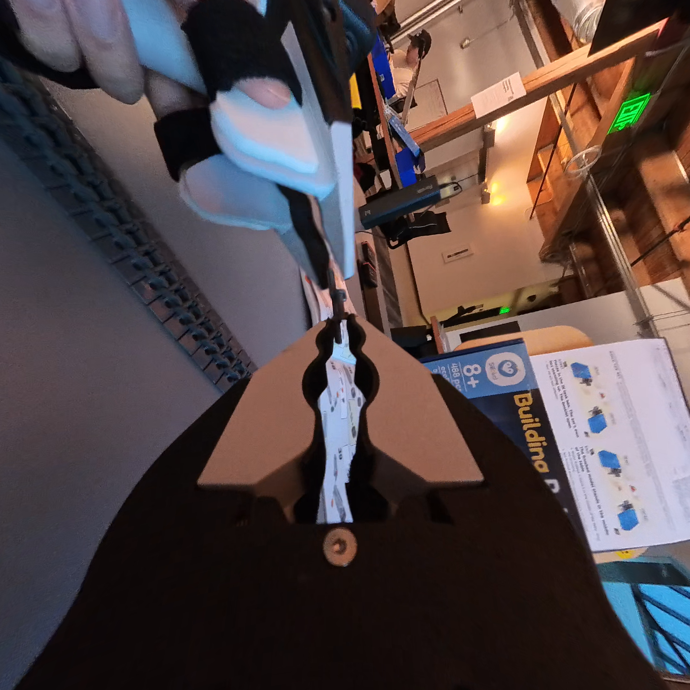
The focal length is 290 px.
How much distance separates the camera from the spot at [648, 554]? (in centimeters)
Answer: 327.8 centimeters.
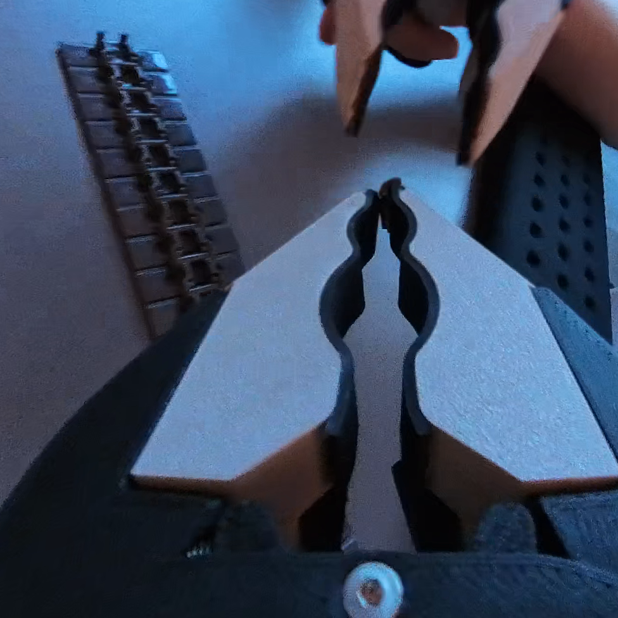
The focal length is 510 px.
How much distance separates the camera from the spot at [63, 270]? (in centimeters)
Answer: 17.5 centimeters.
